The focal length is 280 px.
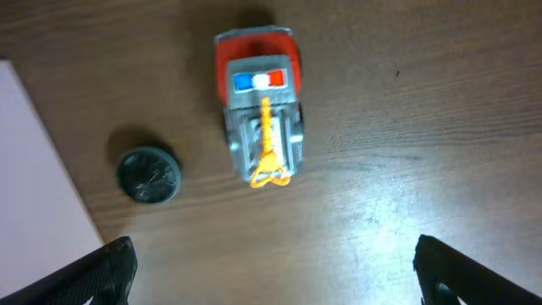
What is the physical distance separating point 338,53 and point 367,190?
0.132m

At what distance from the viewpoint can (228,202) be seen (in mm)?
263

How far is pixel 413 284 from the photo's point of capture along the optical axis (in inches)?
12.25

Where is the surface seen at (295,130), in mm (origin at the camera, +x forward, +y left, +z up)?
(173, -17, 13)

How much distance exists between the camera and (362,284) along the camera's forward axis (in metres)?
0.305

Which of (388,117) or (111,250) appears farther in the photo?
(388,117)

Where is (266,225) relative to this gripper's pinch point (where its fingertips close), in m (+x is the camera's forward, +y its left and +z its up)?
(0.179, 0.002, -0.039)

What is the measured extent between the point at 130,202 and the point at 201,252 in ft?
0.275

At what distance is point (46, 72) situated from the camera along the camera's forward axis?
216mm

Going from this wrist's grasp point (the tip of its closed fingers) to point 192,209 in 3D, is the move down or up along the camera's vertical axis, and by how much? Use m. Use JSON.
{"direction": "down", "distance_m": 0.021}

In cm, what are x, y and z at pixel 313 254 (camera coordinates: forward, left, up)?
(28.9, -4.8, -10.9)

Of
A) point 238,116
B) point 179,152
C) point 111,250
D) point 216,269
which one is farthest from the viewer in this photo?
point 216,269

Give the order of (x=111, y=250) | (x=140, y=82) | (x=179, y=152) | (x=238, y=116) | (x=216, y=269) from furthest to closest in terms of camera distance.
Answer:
(x=216, y=269) → (x=179, y=152) → (x=140, y=82) → (x=238, y=116) → (x=111, y=250)

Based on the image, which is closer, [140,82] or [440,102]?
[140,82]

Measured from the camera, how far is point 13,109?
0.219 m

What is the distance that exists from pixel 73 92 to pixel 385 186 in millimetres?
290

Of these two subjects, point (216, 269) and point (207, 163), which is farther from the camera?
point (216, 269)

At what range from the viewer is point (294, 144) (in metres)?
0.175

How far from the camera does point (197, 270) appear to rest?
0.285m

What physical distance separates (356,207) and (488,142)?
0.457ft

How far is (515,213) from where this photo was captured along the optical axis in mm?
290

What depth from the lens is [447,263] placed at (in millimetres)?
77

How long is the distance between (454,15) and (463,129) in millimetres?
101

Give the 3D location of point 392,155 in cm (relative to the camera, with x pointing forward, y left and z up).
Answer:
(25.9, -11.7, -0.4)

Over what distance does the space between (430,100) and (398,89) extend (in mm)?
33

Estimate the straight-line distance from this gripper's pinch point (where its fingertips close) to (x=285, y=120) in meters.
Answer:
0.092

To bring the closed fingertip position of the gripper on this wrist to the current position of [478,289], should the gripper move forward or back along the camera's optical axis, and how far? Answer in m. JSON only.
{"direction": "back", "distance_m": 0.029}
